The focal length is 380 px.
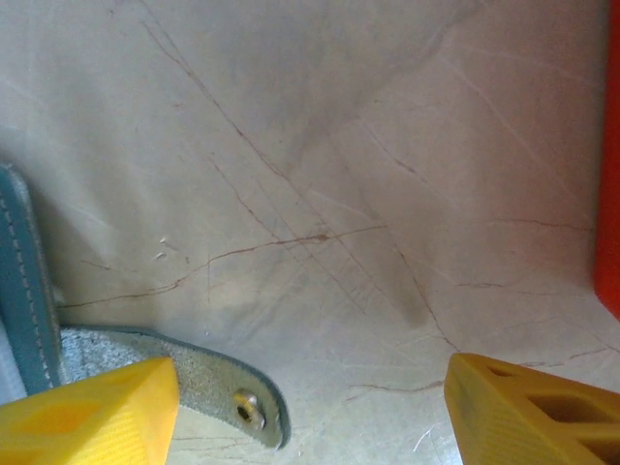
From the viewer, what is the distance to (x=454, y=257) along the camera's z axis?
0.289ft

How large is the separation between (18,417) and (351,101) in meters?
0.083

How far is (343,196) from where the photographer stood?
0.082 meters

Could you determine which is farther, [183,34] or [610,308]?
[610,308]

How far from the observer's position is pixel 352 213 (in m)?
0.083

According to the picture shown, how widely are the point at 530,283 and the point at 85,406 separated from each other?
10.0cm

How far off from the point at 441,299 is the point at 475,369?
0.018 meters

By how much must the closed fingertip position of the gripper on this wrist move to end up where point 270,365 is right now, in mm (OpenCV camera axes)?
(-11, -1, 6)

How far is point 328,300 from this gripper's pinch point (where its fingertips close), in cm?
1.9

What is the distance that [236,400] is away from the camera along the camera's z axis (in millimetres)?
99

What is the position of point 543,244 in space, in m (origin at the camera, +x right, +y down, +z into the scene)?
(0.055, 0.003, 0.087)

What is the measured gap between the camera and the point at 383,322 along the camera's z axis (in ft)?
0.311

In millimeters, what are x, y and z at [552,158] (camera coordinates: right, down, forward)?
(52, -16, 80)

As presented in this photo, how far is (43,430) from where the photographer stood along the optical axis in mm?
65

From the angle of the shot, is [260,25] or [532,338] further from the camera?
[532,338]

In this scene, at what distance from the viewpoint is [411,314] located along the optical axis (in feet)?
0.309

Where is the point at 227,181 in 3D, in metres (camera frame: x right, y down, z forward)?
(-0.016, -0.011, 0.080)

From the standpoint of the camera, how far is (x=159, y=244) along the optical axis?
8.5cm

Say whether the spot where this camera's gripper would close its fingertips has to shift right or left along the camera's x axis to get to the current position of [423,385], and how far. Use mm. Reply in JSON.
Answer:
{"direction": "right", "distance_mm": 31}

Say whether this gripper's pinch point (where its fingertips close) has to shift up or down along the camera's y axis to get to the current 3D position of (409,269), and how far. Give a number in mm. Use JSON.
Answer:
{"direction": "up", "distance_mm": 27}

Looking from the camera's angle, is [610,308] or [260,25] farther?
[610,308]

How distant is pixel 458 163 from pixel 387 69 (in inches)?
0.97

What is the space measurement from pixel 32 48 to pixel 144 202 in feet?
0.111

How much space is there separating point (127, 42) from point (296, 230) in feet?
0.160

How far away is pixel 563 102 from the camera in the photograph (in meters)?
0.075
